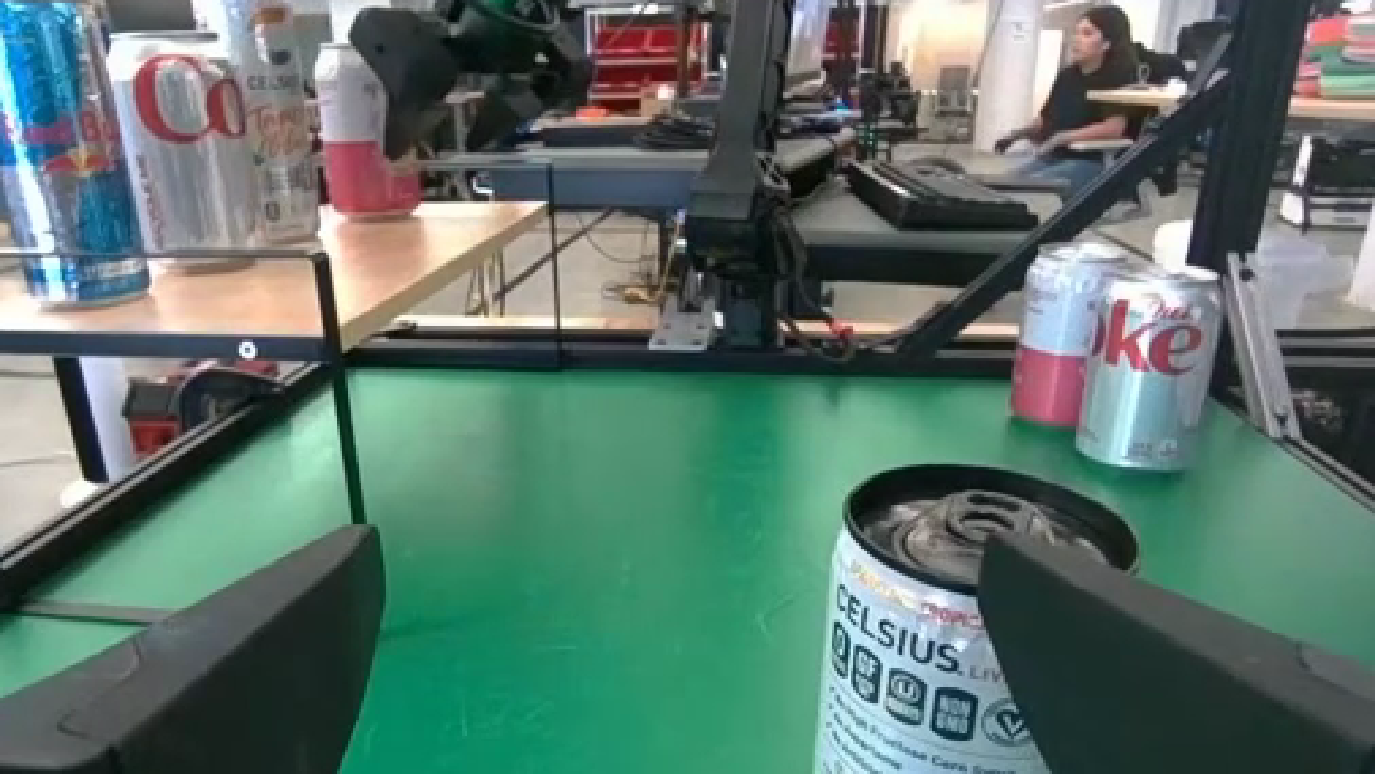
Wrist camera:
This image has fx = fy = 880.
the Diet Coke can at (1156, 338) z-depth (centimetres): 51.7
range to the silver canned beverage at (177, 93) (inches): 17.3
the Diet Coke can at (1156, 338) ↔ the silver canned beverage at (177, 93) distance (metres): 0.559
